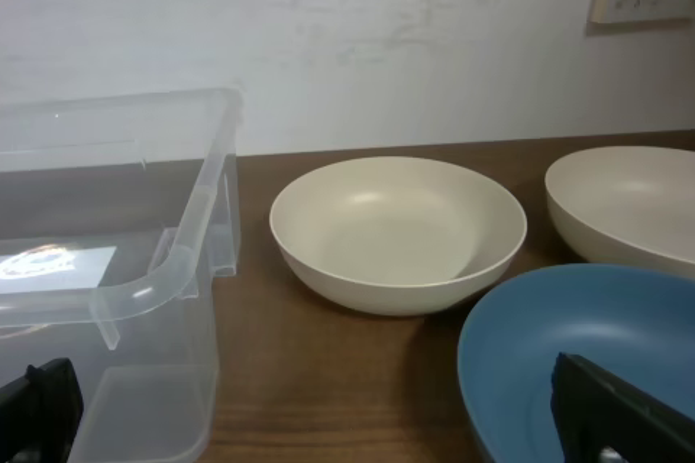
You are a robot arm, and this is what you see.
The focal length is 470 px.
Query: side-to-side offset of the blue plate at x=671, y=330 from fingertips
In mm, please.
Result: Right 224 mm
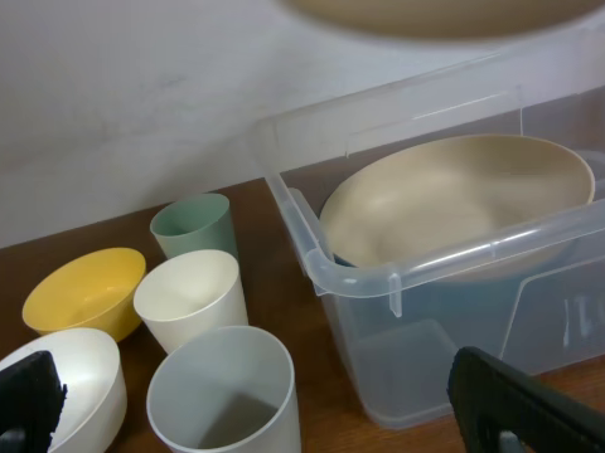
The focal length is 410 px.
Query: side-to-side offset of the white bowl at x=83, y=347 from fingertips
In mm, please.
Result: Left 141 mm
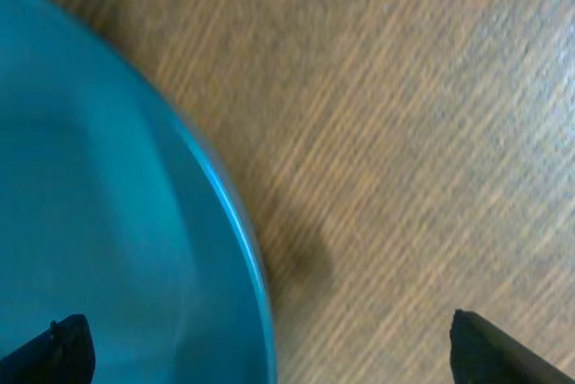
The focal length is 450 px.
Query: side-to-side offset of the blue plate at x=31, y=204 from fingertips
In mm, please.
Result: Left 87 mm
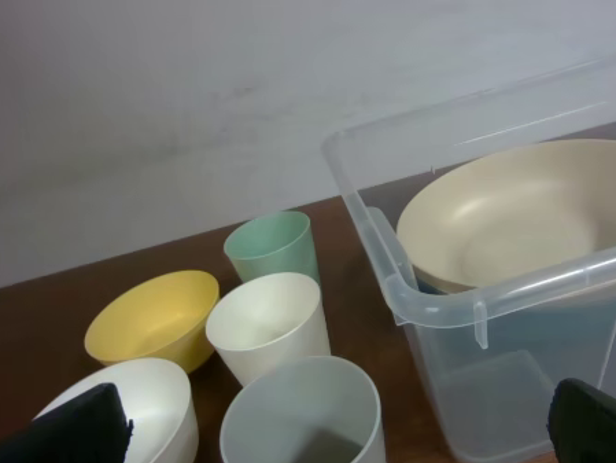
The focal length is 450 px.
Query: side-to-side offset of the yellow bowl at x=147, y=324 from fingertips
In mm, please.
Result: Left 190 mm
